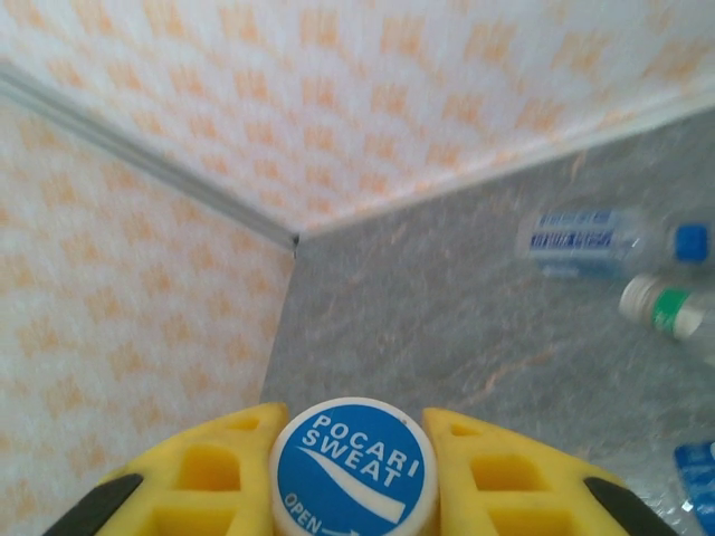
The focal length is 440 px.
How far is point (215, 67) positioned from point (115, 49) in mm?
135

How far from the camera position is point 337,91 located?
0.57 m

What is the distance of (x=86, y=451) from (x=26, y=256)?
0.30 metres

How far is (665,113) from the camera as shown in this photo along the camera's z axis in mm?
472

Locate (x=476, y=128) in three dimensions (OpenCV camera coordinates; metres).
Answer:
(0.152, -0.180, 0.578)

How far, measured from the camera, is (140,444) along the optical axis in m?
0.69

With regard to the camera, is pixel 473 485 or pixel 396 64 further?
pixel 396 64

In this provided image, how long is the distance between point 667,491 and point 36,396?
0.75 metres

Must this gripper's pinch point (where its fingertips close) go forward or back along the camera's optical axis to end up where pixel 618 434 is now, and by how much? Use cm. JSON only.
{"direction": "forward", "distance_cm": 28.2}

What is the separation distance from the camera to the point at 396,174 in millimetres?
702

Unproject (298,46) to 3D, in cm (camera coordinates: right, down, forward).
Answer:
(-7.5, -25.8, 51.4)

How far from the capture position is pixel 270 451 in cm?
7.2

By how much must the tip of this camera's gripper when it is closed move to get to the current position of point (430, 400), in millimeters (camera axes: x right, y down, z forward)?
(82, 128, 430)

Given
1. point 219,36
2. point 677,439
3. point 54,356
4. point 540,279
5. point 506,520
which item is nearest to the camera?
point 506,520

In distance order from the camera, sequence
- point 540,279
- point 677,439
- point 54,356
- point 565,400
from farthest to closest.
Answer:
point 54,356 > point 540,279 > point 565,400 > point 677,439

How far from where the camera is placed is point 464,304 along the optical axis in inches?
21.51

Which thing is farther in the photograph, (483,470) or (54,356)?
(54,356)

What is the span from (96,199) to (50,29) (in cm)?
24.7

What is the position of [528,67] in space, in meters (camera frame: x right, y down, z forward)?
(0.185, -0.218, 0.481)

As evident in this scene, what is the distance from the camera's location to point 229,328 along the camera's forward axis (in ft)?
2.74

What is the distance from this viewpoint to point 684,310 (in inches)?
13.44

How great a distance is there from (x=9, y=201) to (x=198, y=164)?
0.28 metres

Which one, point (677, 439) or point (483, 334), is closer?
point (677, 439)

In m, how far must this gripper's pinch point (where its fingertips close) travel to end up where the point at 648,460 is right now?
0.37

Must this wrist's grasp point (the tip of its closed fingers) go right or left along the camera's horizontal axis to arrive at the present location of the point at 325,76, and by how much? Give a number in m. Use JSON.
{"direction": "left", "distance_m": 0.046}

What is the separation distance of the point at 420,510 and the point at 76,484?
2.466ft

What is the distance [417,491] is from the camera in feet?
0.22
